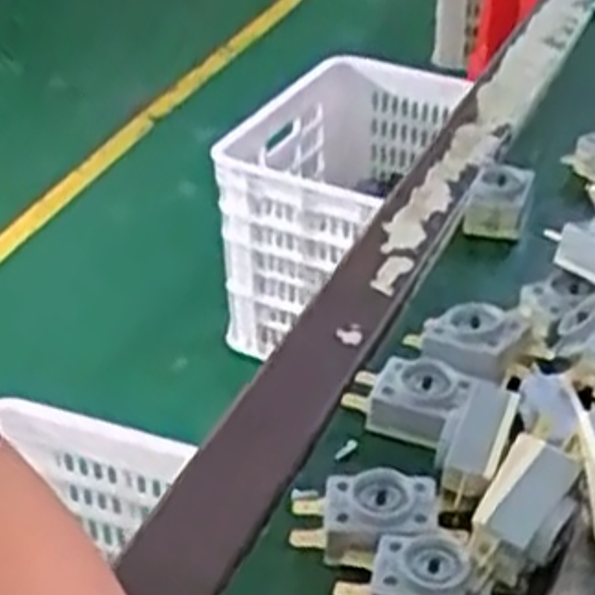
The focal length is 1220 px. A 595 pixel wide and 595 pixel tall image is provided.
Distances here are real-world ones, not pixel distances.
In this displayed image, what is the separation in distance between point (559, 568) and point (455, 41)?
79.27 inches

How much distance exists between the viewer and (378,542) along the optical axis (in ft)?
1.27

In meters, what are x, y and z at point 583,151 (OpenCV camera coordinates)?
(0.141, -0.072, 0.607)

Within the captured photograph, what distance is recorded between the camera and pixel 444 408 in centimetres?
44.0

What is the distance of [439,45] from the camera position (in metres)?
2.36

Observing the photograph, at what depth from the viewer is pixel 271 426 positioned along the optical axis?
0.49 metres

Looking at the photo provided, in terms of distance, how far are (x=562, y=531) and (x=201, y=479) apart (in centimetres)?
17.4

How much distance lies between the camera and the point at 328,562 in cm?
39.8

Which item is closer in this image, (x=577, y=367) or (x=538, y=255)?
(x=577, y=367)

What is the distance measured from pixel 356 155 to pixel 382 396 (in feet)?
5.47

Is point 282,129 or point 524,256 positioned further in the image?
point 282,129

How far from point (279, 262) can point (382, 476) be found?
1349 millimetres

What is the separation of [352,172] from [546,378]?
1689 millimetres

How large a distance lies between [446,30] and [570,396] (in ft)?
6.37

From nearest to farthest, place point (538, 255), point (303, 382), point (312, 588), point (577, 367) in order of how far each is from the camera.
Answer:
point (312, 588), point (577, 367), point (303, 382), point (538, 255)

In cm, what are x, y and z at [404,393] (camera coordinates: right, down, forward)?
(3.9, 3.5, 44.9)

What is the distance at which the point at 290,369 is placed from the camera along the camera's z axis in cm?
48.8

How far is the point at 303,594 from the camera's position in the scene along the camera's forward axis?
39.4 cm

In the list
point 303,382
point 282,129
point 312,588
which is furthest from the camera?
point 282,129

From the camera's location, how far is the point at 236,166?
5.790 feet

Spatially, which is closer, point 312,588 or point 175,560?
point 312,588

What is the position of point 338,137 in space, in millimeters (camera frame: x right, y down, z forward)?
(69, -271, 2095)

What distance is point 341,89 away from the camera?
2097 millimetres
